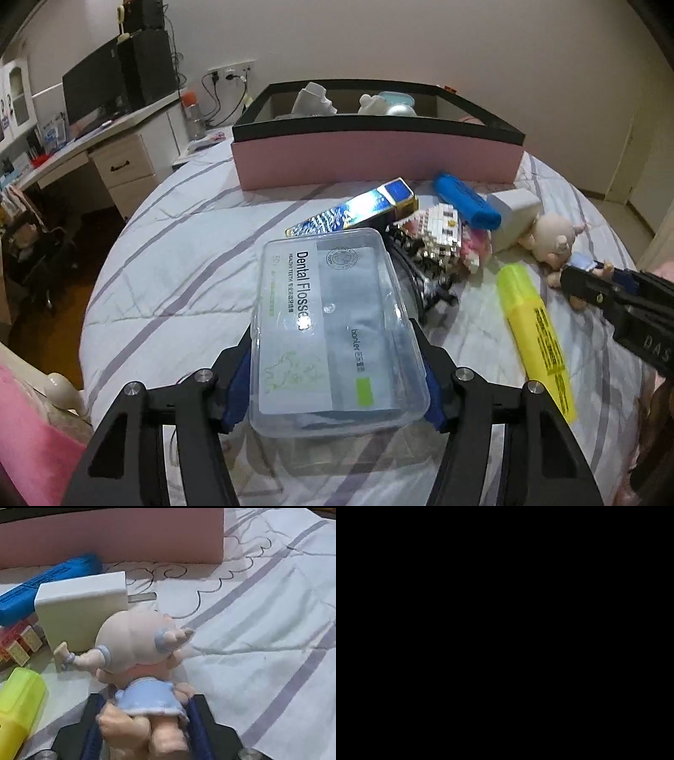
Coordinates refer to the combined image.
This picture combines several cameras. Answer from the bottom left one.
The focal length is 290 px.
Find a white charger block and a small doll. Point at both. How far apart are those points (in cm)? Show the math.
White charger block: pixel (81, 610), depth ~ 14.0 cm
Small doll: pixel (141, 680), depth ~ 11.7 cm
Gap in the image plane ~ 4.3 cm
Depth gap = 14.0 - 11.7 = 2.3 cm
Distance = sqrt(gap in the image plane**2 + depth gap**2) = sqrt(4.3**2 + 2.3**2) = 4.9 cm
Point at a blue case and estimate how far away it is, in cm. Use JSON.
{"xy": [18, 603], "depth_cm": 14.5}
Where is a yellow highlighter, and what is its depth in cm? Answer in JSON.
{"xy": [1, 722], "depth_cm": 11.6}
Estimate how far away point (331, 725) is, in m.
0.103
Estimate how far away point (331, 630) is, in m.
0.141
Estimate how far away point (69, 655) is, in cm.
12.0
